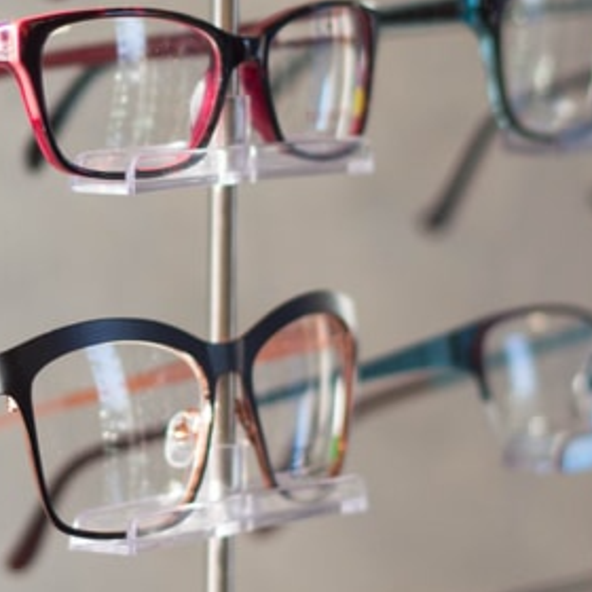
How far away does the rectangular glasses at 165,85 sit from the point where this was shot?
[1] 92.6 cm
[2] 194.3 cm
1

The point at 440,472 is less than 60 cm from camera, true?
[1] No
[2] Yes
1

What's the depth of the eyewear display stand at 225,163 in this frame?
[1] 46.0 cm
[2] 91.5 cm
2

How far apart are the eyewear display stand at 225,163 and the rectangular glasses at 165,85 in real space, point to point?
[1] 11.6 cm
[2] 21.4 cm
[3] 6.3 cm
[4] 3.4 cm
4

